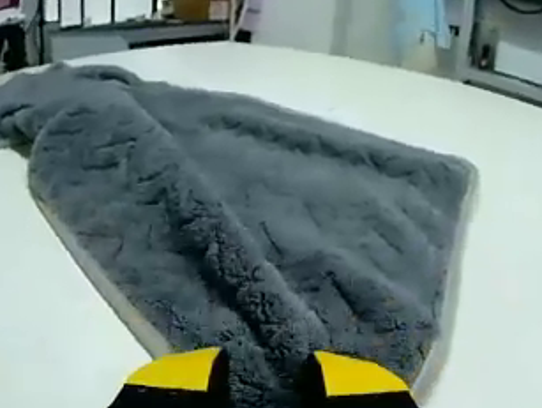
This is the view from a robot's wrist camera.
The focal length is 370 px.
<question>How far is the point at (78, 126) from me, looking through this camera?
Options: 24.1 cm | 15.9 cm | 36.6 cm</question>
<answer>24.1 cm</answer>
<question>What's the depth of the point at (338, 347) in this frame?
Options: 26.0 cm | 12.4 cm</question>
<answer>12.4 cm</answer>
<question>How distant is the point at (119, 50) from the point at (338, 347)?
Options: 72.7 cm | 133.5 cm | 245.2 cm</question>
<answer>245.2 cm</answer>
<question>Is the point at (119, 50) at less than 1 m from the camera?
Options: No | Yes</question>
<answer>No</answer>
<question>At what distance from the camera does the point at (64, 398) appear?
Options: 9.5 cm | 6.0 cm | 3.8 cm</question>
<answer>9.5 cm</answer>
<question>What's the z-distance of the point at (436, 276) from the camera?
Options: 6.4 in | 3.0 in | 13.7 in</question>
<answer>6.4 in</answer>
